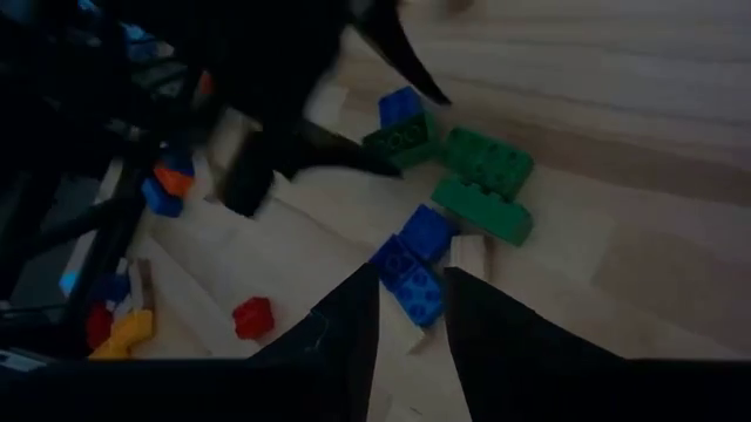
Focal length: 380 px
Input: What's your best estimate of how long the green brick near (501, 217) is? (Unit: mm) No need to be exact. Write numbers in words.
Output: sixty-eight millimetres
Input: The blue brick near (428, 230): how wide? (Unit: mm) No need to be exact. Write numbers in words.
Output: thirty-seven millimetres
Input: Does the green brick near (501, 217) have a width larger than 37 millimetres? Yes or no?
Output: no
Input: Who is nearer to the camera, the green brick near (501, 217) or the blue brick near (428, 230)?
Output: the green brick
